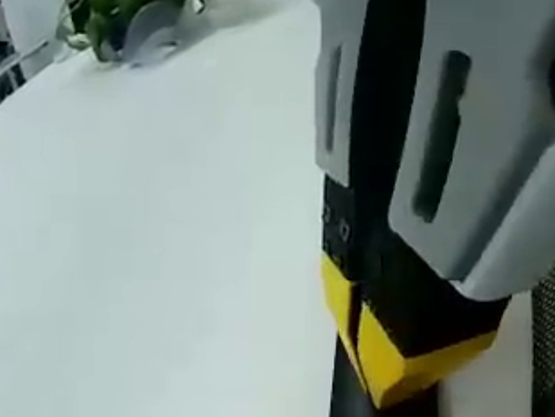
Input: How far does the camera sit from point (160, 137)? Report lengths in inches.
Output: 13
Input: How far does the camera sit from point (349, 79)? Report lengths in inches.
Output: 3
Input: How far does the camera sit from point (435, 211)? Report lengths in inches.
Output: 2
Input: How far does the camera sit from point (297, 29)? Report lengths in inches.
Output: 19
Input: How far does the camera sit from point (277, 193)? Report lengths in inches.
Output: 9
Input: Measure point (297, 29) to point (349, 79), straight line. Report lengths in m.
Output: 0.46
